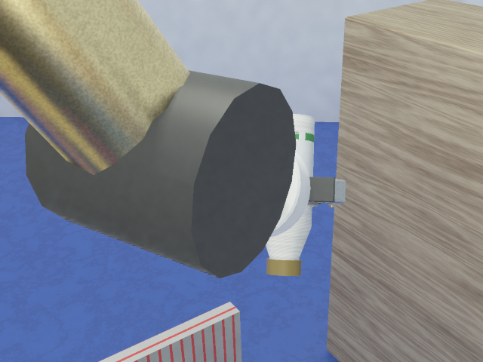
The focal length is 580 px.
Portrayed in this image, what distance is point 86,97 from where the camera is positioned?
0.186 meters

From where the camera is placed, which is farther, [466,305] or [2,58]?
[466,305]

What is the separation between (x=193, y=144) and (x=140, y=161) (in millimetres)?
21

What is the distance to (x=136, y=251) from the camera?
7.955 feet

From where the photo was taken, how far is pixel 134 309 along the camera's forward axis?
2.109 meters

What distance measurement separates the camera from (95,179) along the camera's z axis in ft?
0.687

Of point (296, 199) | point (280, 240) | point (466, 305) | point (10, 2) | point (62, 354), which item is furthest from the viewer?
point (62, 354)

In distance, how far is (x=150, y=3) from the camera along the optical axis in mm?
3321

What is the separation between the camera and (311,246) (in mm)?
2416

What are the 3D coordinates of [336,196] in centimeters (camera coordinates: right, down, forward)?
(6.7, 1.1, 41.2)

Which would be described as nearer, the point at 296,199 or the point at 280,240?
the point at 296,199

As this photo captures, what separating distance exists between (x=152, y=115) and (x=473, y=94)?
3.535 feet

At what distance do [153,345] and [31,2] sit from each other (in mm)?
482

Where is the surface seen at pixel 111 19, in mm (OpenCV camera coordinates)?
(-41, -51, 183)

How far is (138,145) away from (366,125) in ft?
4.221

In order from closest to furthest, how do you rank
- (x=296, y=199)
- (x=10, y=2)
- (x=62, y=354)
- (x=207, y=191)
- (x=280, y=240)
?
1. (x=10, y=2)
2. (x=207, y=191)
3. (x=296, y=199)
4. (x=280, y=240)
5. (x=62, y=354)

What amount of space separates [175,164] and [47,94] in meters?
0.046

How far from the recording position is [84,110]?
18.9 cm

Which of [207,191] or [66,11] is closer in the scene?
[66,11]

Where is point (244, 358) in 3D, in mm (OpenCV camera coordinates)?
(9, 575, 1886)

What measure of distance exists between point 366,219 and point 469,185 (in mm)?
363

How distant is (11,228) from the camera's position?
261.0 centimetres

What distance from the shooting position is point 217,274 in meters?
0.214
